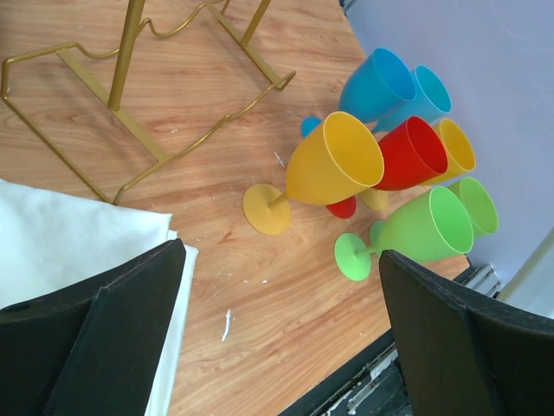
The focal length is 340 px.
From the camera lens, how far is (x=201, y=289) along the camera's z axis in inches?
14.49

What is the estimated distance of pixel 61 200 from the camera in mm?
305

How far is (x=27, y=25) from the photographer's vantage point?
36.7 centimetres

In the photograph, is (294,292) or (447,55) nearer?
(294,292)

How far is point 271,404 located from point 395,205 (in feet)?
1.338

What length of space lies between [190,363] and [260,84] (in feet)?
1.364

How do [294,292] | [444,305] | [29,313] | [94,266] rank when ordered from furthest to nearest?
[294,292]
[94,266]
[444,305]
[29,313]

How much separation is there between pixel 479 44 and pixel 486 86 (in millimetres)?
83

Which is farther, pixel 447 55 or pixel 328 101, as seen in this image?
pixel 447 55

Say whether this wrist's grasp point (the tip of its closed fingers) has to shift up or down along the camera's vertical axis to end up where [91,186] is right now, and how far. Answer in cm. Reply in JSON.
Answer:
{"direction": "up", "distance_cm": 4.3}

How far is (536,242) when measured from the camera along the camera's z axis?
67.2 cm

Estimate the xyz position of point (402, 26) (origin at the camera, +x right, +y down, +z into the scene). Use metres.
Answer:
(0.277, -0.427, 0.775)

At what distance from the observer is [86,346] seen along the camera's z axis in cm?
7.8

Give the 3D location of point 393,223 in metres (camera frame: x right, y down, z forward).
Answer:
(0.138, 0.015, 0.419)

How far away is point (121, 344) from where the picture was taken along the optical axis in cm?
9.4

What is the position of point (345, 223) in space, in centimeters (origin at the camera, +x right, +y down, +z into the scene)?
(10.0, 1.9, 53.6)

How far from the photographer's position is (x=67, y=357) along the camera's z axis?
7.1cm

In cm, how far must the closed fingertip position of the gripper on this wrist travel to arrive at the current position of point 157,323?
5.7

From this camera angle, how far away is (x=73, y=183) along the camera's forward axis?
335 millimetres

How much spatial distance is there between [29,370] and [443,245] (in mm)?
379

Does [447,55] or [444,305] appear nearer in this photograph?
[444,305]

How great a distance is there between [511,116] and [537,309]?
433mm

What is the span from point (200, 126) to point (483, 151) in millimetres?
592

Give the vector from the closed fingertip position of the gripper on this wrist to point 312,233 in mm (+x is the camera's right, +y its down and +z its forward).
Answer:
(45, 14, 339)

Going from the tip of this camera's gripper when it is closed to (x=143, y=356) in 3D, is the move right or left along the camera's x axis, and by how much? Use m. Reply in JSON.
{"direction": "left", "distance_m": 0.045}

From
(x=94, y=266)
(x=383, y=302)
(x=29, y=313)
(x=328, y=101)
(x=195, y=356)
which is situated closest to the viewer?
(x=29, y=313)

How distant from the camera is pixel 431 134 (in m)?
0.452
